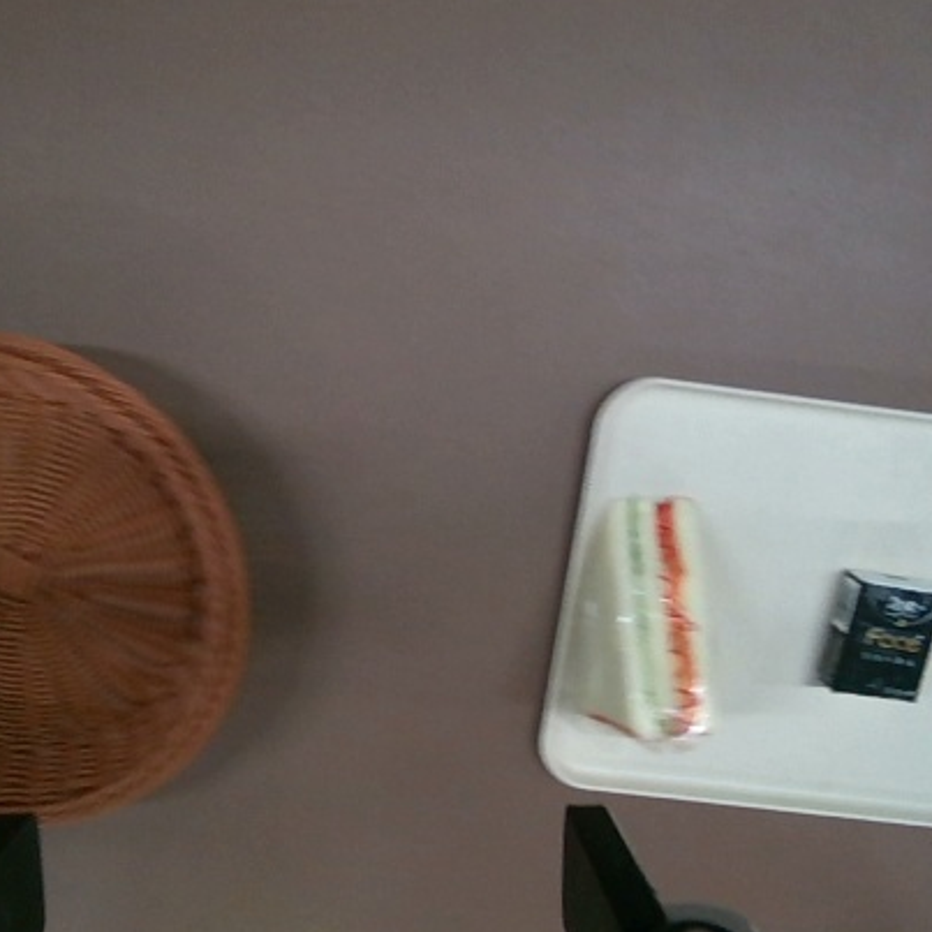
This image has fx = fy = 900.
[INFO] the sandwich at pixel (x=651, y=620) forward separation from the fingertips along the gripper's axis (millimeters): 386
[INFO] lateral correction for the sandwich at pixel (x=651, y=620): right
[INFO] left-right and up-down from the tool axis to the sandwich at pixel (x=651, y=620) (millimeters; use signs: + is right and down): [158, 73]
